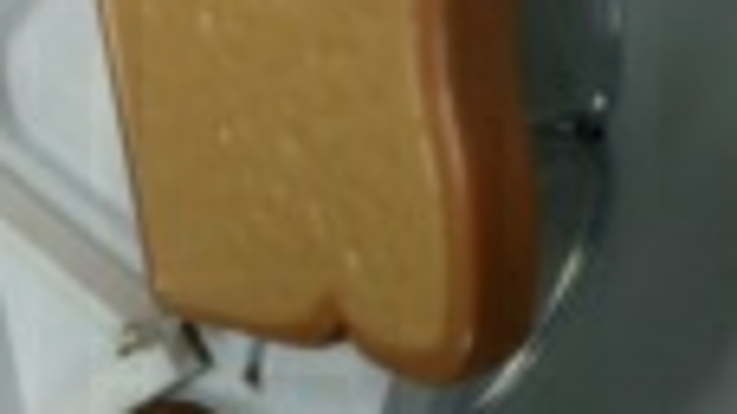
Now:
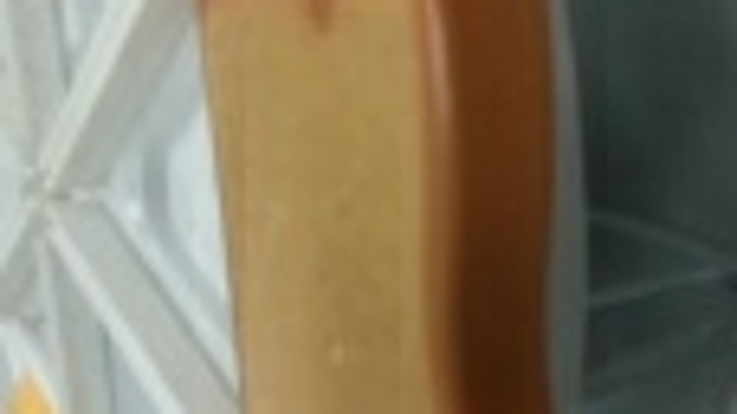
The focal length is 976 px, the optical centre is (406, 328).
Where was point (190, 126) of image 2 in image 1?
[31, 2]
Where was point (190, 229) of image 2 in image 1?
[40, 117]
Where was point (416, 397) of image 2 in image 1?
[401, 143]
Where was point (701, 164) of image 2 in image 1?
[524, 28]
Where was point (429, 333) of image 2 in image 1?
[416, 69]
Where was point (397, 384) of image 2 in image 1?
[374, 142]
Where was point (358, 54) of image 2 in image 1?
out of view
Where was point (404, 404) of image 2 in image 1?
[384, 157]
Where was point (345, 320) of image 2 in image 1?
[298, 106]
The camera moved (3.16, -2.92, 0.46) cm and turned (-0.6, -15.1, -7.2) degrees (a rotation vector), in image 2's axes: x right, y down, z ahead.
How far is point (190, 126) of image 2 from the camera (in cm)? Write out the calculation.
Same point in image 1: (31, 2)
Lens distortion: too large to triangulate
Depth by eye ≈ 19.6 cm
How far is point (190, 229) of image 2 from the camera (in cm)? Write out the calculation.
Same point in image 1: (40, 117)
Lens distortion: small
With the camera's turn undone = (40, 117) rotated by (0.6, 15.1, 7.2) degrees = (339, 92)
Shift in x = 339 − 190 = 149 px
Pixels from centre = 339 − 406 = -67 px
Depth = (focal length × move right − pixels from centre × move ahead) / shift = (976 × 3.16 − (-67) × 0.46) / 149 = (3084.16 − (-30.82)) / 149 = 3114.98 / 149 = 20.9 cm
